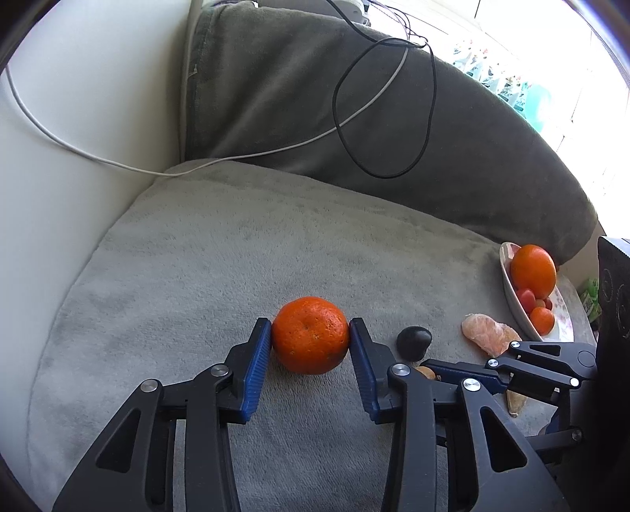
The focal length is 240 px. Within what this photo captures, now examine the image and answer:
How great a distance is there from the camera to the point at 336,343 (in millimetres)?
110

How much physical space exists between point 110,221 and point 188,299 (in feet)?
0.380

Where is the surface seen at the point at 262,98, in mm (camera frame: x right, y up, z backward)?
(-51, 173, -211)

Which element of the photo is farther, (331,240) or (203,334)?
(331,240)

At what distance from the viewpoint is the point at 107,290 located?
121 millimetres

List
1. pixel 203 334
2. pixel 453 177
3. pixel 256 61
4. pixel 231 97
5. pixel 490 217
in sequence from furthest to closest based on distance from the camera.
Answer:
1. pixel 490 217
2. pixel 453 177
3. pixel 231 97
4. pixel 256 61
5. pixel 203 334

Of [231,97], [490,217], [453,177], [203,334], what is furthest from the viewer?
[490,217]

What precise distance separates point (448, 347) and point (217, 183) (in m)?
0.255

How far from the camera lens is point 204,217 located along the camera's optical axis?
0.187m

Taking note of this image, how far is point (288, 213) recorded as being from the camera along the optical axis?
215 millimetres

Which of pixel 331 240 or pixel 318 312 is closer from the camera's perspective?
pixel 318 312

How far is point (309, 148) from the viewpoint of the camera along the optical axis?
25.9cm

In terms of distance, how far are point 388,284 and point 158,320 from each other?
6.64 inches

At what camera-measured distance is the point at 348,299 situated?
0.169m

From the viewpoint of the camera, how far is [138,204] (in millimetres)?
178

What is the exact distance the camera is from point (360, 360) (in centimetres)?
9.1

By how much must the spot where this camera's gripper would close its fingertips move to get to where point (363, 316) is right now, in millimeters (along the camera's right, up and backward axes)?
(37, -3, -32)

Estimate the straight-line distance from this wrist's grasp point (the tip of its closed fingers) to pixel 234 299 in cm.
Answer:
5.1

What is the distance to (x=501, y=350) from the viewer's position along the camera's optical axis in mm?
147

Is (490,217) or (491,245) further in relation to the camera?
(490,217)

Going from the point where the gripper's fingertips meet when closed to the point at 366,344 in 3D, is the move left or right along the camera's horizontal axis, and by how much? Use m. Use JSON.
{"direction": "right", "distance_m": 0.024}

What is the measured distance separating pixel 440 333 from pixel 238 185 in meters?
0.227

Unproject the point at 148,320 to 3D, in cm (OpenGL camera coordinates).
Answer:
(-9.8, -3.5, -12.0)

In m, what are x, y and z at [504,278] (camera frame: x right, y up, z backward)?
(0.212, -0.018, -0.203)

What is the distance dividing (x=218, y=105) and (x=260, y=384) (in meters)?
0.263

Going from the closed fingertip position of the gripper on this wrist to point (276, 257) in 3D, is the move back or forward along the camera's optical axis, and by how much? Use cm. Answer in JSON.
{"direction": "forward", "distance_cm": 4.8}

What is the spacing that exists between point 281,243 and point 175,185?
0.128 m
